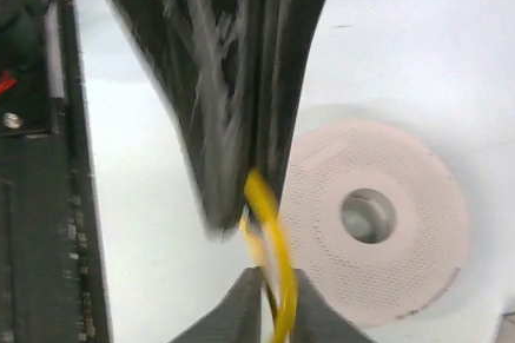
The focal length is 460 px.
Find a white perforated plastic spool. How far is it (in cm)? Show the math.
Position in the image: (381, 283)
Edge pixels: (351, 121), (402, 318)
Size in the image = √((402 − 351)² + (318 − 121)²) = 203 px
Physical size ≈ 19.3 cm
Distance from the camera = focal length × physical size / size in the image = 460 × 19.3 / 203 = 43.7 cm
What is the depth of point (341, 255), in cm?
41.3
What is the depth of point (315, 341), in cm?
8.6
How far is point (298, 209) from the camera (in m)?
0.42
